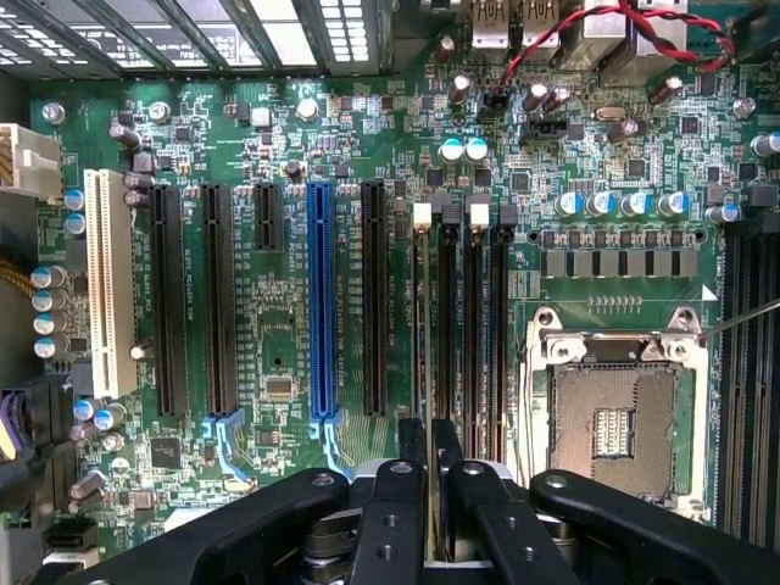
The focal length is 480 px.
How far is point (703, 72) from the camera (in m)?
0.186
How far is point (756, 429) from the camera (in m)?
0.193
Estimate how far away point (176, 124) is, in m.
0.189
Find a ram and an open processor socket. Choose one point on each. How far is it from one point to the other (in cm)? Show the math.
Ram: at (422, 329), depth ~ 19.1 cm
Open processor socket: at (617, 414), depth ~ 19.3 cm
Offset in the image plane ~ 8.6 cm
Depth offset = 19.3 - 19.1 = 0.2 cm
Straight-line distance = sqrt(offset in the image plane**2 + depth offset**2) = sqrt(8.6**2 + 0.2**2) = 8.6 cm
